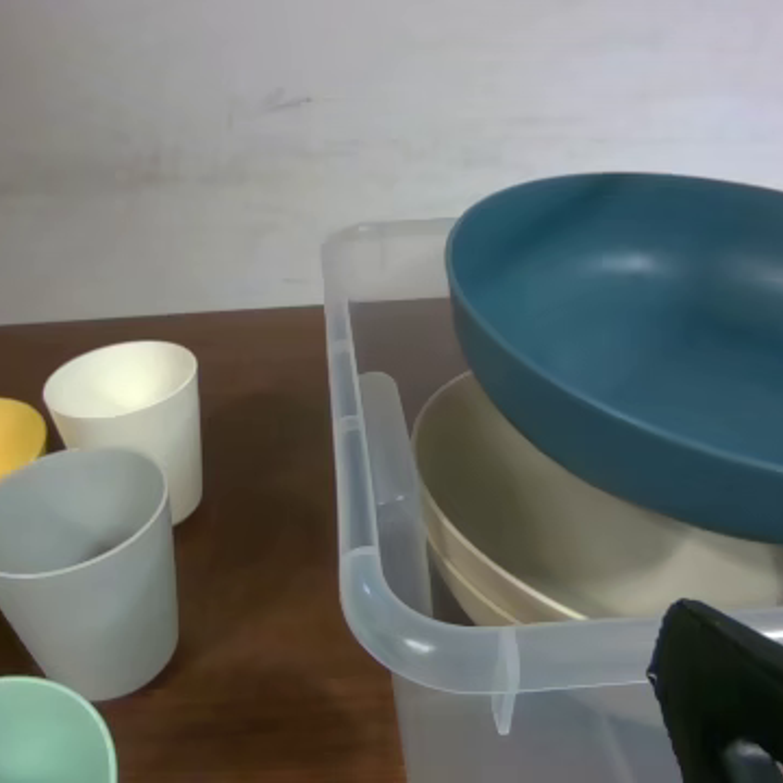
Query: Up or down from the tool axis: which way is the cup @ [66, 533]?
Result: down
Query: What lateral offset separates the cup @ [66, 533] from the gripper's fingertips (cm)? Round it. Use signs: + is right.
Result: -11
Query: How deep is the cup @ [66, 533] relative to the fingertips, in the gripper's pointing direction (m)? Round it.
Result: 0.17
